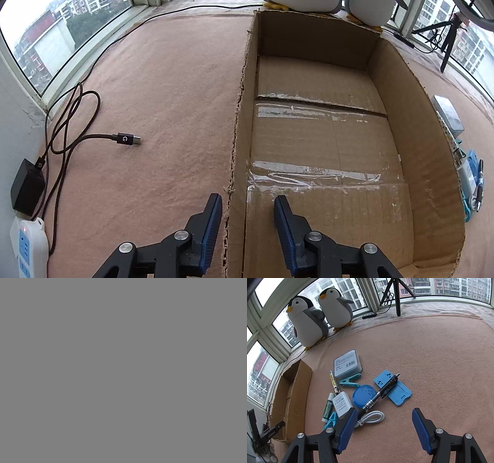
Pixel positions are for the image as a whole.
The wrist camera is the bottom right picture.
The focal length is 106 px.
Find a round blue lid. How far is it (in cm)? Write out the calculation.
Location: (363, 395)
Opposite edges: (353, 403), (372, 386)
Size in the image = √((372 − 353)² + (403 − 386)²) = 25 px
Actual size ≈ 5.0 cm
Depth = focal length × actual size / size in the image = 106 × 5.0 / 25 = 21.2 cm
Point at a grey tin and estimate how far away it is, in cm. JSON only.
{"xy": [347, 365], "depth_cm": 23.8}
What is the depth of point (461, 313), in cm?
29.7
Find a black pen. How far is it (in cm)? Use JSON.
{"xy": [382, 393], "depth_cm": 18.7}
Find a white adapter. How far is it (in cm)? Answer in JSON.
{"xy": [342, 404], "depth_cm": 19.1}
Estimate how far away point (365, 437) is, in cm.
17.0
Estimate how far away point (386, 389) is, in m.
0.191
